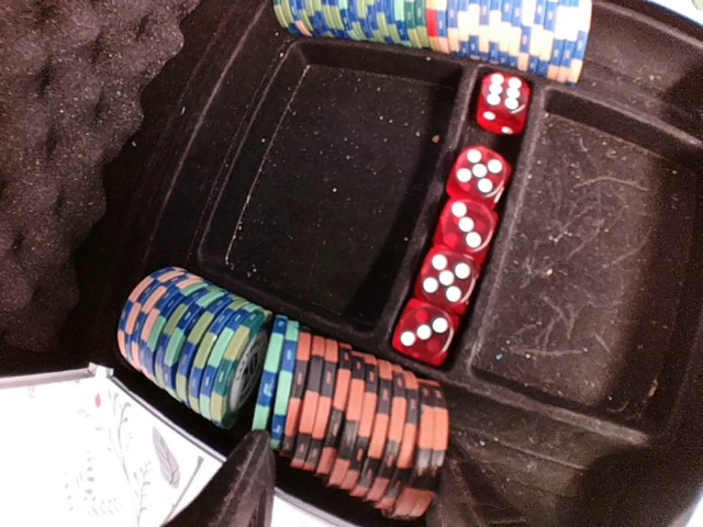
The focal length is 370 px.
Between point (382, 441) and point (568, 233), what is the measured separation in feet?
0.280

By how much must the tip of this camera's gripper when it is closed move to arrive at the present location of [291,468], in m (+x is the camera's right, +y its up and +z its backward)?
(-0.017, -0.008, -0.001)

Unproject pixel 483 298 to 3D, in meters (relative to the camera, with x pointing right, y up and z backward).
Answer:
(0.039, -0.011, -0.102)

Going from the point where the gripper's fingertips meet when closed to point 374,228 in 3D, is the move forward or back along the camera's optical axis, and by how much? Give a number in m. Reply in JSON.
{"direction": "forward", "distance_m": 0.031}

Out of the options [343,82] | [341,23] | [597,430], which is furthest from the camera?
[343,82]

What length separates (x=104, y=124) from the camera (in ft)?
0.338

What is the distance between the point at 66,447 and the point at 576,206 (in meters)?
0.285

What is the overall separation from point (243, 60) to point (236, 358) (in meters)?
0.101

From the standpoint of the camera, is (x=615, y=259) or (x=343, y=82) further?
(x=343, y=82)

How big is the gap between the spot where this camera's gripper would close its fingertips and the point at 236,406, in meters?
0.033

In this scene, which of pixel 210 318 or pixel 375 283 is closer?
pixel 210 318

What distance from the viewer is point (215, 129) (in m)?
0.119

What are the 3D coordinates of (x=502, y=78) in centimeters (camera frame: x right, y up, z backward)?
(5.0, 5.8, -10.5)

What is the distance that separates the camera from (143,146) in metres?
0.115

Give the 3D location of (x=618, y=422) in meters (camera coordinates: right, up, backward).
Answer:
(0.081, -0.049, -0.085)

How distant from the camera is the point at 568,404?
0.092 metres

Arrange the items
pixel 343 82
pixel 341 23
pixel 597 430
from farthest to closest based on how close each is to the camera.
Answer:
pixel 343 82, pixel 341 23, pixel 597 430

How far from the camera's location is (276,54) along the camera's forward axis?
0.427 ft

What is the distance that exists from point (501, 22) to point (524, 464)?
0.456 feet

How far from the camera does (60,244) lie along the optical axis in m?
0.101

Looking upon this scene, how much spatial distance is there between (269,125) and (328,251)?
0.183 ft

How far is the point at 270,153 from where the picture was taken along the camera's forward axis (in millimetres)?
140

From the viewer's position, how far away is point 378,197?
4.96 inches

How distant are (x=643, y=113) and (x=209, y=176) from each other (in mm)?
152

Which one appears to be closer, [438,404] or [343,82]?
[438,404]

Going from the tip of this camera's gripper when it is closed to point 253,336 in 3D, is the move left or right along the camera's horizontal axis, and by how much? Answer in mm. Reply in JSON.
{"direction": "left", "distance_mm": 26}

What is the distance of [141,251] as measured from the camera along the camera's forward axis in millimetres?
111
